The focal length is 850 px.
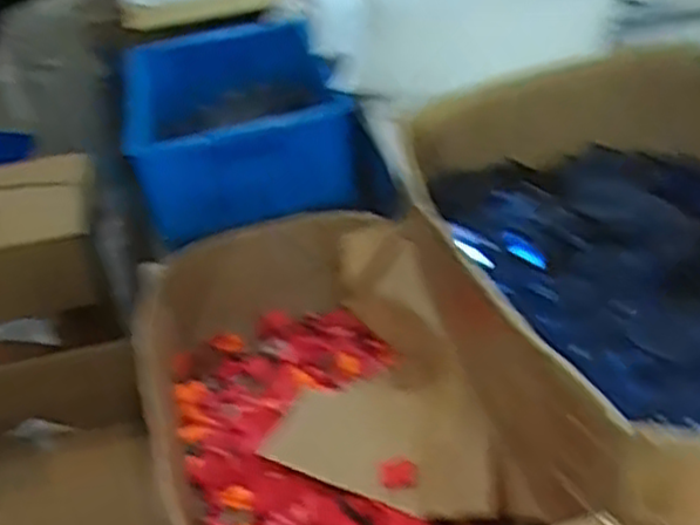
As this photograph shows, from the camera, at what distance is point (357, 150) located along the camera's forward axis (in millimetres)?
1166

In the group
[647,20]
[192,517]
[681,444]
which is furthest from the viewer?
[647,20]

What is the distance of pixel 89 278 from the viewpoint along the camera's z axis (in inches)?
54.05

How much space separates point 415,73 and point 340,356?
520 millimetres

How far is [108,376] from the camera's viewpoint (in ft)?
3.326

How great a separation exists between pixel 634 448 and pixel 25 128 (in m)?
2.467

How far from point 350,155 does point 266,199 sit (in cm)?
13.9

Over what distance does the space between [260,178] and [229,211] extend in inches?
2.63

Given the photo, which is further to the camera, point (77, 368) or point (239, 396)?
point (77, 368)

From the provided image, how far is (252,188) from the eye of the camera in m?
1.190

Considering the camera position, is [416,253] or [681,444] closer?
[681,444]

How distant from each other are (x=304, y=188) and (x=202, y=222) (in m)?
0.153

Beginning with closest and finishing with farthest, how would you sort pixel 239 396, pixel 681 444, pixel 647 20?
pixel 681 444, pixel 239 396, pixel 647 20

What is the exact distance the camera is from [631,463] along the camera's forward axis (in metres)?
0.421

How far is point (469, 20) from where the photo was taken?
1.206 m

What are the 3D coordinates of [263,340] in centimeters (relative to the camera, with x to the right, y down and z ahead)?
(-9.5, 8.5, 92.2)

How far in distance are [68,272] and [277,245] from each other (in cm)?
58.6

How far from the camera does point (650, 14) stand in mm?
1087

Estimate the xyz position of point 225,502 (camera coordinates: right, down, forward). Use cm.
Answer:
(-10.9, 20.9, 73.7)

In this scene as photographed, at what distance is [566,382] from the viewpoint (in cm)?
42.0

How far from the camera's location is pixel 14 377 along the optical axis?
38.32 inches

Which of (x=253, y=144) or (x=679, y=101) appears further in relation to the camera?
(x=253, y=144)

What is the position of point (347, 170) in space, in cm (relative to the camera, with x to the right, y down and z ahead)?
(-0.4, -13.0, 119.6)
